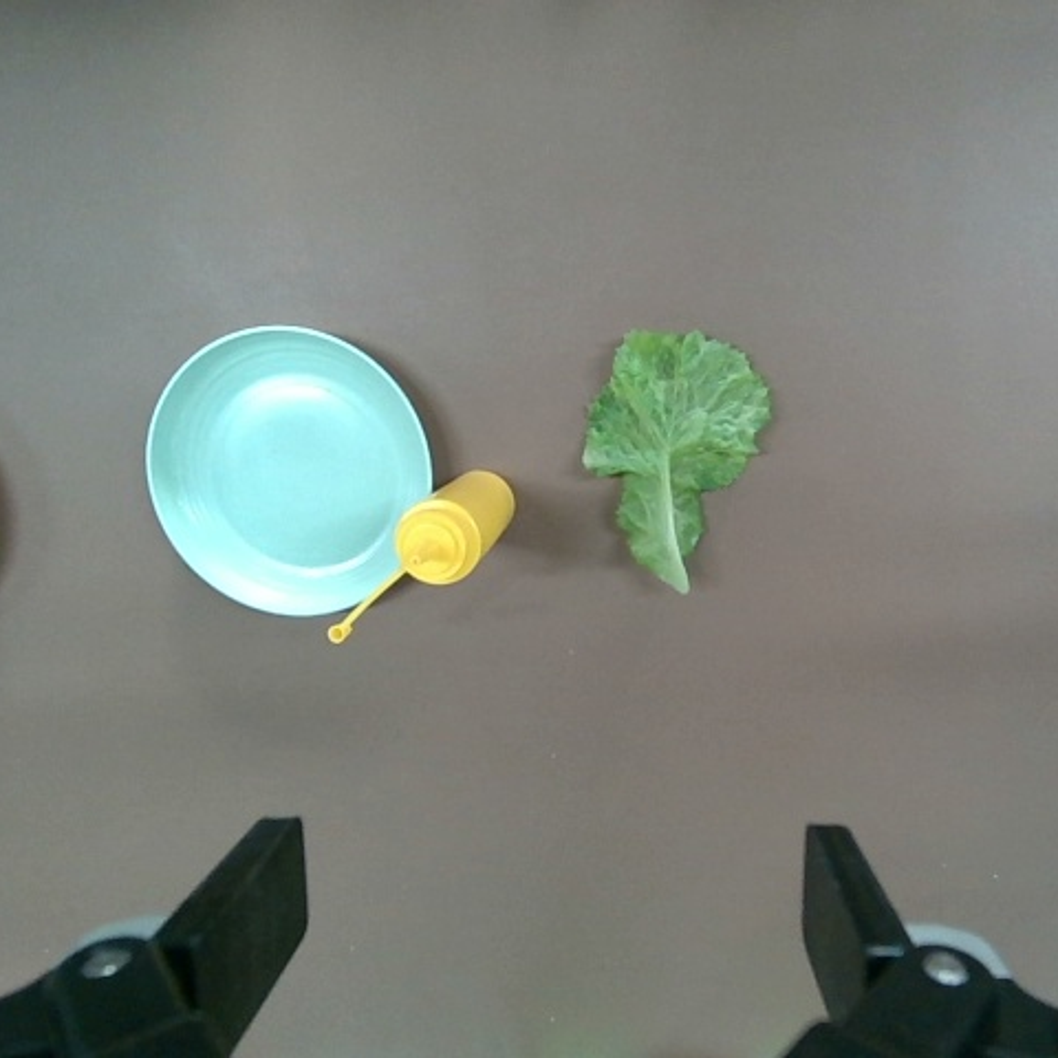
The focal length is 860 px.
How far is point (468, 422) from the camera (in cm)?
59.4
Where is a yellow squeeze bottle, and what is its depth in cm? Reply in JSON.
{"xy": [459, 523], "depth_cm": 46.0}
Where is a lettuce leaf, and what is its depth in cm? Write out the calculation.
Location: (679, 413)
Opposite edges: (623, 529), (716, 341)
Size in the image = √((716 - 623)² + (529 - 341)²) = 210 px
True size ≈ 14.0 cm
Distance from the camera = focal length · true size / size in the image = 860 · 14.0 / 210 = 57.3 cm
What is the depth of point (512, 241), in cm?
56.7
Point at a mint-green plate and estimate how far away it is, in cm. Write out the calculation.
Location: (287, 446)
Opposite edges: (228, 597), (341, 340)
Size in the image = √((341 - 228)² + (597 - 340)²) = 281 px
True size ≈ 19.9 cm
Distance from the camera = focal length · true size / size in the image = 860 · 19.9 / 281 = 60.9 cm
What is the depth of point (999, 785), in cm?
63.0
